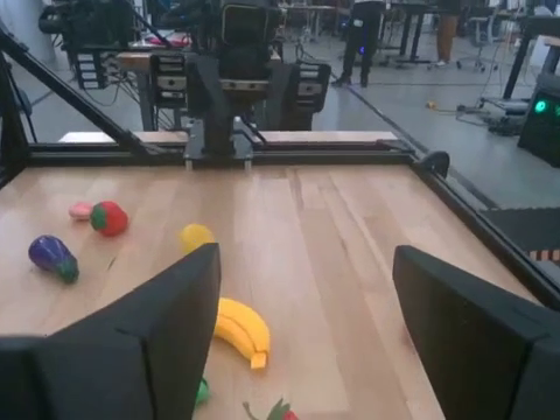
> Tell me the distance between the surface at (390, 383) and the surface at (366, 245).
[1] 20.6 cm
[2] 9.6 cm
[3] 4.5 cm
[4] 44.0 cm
[1]
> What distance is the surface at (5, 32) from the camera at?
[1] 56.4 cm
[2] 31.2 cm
[1]
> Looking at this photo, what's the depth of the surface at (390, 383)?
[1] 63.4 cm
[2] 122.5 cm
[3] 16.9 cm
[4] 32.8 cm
[4]
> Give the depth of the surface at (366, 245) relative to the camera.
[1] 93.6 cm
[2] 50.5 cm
[2]
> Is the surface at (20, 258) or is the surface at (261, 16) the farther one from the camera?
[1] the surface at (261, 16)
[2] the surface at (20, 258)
[2]
